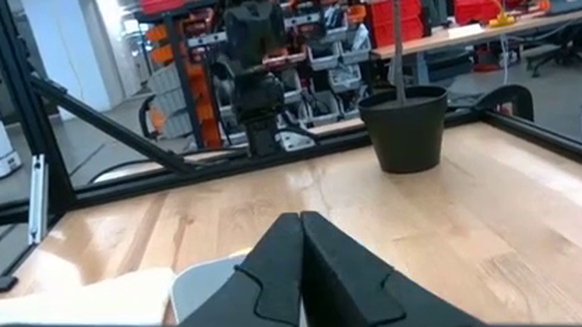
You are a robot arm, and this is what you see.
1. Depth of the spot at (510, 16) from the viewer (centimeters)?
261 centimeters
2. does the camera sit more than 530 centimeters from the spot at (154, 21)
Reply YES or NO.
NO
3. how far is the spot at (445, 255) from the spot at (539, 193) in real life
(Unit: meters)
0.16 meters
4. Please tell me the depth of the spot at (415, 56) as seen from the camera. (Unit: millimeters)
2828 millimeters
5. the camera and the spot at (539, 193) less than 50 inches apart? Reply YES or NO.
YES
